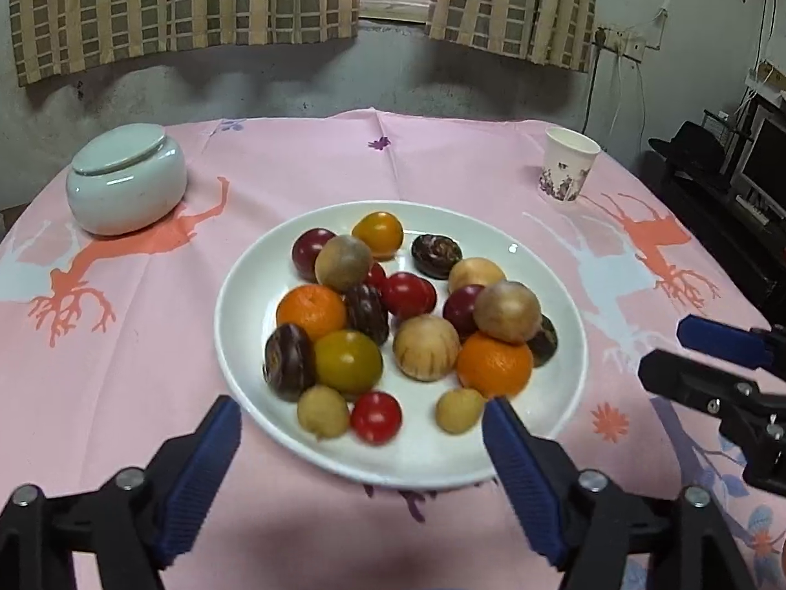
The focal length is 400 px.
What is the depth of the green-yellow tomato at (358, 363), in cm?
22.9
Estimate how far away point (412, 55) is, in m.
0.89
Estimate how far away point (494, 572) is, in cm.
16.6
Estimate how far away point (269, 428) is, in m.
0.19
